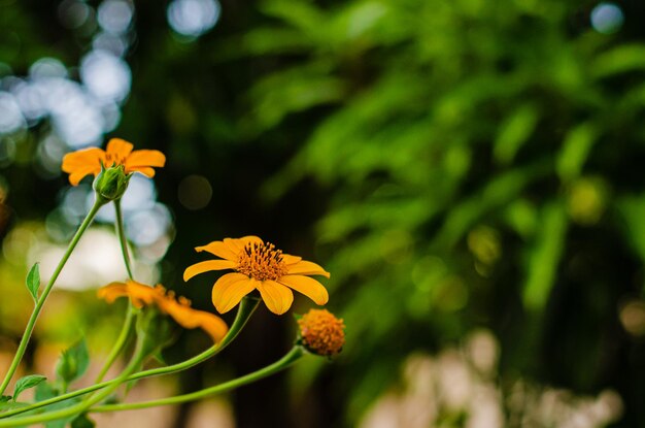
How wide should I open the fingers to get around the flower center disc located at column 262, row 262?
1.5 cm.
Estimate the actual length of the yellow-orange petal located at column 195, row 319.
2.0 cm.
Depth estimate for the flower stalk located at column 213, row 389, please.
28.8 cm.
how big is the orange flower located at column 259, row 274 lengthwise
4.2 cm.
